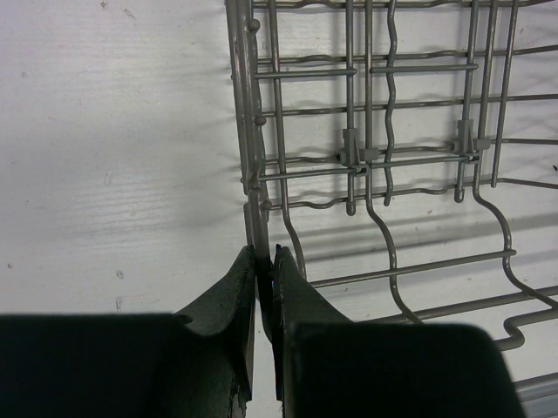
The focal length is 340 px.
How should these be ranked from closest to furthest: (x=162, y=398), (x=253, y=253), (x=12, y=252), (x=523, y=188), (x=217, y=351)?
(x=162, y=398)
(x=217, y=351)
(x=253, y=253)
(x=12, y=252)
(x=523, y=188)

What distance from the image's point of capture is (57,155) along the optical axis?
0.614 feet

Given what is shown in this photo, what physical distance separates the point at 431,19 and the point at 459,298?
0.211 m

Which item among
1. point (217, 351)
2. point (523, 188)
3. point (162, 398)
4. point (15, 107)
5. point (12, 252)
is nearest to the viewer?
point (162, 398)

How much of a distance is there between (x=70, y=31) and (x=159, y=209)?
103mm

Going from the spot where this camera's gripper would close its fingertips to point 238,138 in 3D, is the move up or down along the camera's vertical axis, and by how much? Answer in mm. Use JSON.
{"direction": "up", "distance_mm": 69}

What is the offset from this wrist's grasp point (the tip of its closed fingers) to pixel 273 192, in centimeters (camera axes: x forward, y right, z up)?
(6.9, 0.1, 3.7)

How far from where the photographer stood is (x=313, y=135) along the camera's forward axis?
212 millimetres

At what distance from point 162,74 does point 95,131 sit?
49mm

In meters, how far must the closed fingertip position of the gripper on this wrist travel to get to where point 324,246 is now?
0.098

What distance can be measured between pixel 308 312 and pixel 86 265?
0.596ft

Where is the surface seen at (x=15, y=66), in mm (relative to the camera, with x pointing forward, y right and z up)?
(171, -137, 74)

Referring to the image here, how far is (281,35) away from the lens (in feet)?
0.626

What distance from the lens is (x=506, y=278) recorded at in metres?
0.285

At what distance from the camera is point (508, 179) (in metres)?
0.252

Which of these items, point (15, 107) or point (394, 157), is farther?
point (394, 157)

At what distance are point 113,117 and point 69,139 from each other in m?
0.027

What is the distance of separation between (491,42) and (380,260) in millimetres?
162

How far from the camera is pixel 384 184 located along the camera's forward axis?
0.232 m

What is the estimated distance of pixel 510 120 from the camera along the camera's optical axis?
240mm

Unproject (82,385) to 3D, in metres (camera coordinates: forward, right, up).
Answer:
(0.031, -0.019, -0.016)

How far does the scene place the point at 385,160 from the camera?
0.225 m

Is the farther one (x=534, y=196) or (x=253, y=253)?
(x=534, y=196)

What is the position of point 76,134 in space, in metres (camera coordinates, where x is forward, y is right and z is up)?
(0.186, -0.115, 0.043)

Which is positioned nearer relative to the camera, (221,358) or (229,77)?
(221,358)

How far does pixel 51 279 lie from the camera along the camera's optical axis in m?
0.206

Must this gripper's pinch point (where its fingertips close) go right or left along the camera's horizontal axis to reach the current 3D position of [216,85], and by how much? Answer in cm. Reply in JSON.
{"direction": "left", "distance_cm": 3.1}
